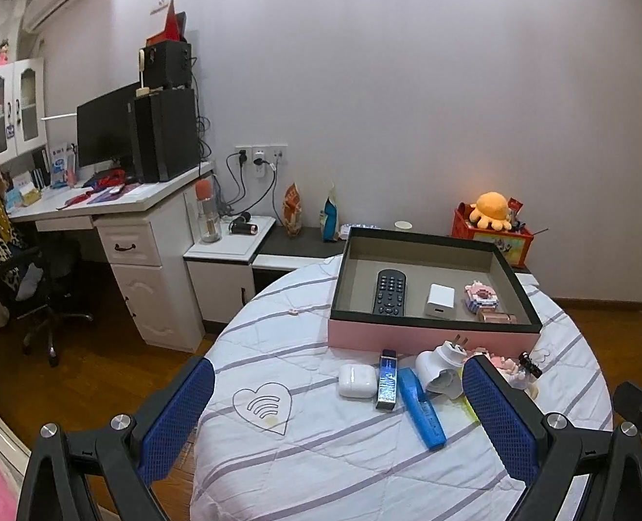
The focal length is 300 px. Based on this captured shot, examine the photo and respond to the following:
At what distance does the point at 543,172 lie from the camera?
1.091 metres

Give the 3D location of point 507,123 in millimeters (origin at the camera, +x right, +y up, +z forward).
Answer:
(803, 614, 1028)

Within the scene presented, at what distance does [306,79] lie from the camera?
1087 millimetres

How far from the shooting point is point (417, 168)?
47.61 inches

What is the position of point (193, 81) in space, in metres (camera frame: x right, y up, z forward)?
(-0.578, 0.803, 1.080)

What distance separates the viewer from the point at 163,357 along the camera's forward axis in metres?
1.213

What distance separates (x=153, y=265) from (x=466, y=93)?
55.68 inches

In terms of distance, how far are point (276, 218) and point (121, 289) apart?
79.1 cm

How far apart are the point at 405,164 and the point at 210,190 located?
2.671 ft

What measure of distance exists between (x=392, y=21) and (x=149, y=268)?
1.361 meters

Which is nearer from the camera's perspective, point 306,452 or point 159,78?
point 306,452

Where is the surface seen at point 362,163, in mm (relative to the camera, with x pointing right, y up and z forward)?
(174, 419, 1239)

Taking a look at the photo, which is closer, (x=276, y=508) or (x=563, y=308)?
(x=276, y=508)

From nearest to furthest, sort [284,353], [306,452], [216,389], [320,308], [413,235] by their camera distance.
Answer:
[306,452]
[216,389]
[284,353]
[320,308]
[413,235]

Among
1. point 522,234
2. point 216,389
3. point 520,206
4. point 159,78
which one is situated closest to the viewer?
point 216,389

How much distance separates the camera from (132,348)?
4.071 ft

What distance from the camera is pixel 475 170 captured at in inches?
45.81

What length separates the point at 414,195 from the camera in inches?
50.01

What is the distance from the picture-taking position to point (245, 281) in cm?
115.3

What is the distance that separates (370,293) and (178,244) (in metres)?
0.911

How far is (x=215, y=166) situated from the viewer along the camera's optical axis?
1321mm

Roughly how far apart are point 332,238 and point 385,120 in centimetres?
55.2

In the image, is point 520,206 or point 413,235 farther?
point 520,206
